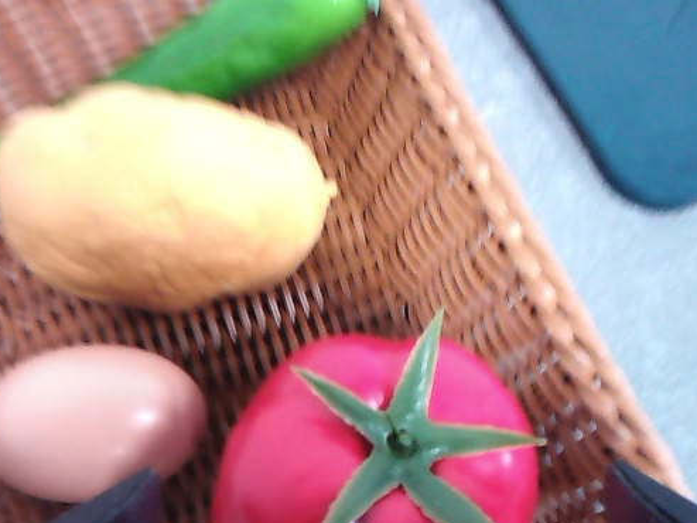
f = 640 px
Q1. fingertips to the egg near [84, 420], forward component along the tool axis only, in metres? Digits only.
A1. 0.047

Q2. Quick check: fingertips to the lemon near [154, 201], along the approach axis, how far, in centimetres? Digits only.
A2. 7.0

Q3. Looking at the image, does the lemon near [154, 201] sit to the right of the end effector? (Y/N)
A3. N

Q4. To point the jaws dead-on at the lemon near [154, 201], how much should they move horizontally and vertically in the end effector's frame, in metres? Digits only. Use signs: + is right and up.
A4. -0.063, 0.042

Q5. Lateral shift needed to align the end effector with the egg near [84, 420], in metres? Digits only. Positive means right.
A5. -0.081

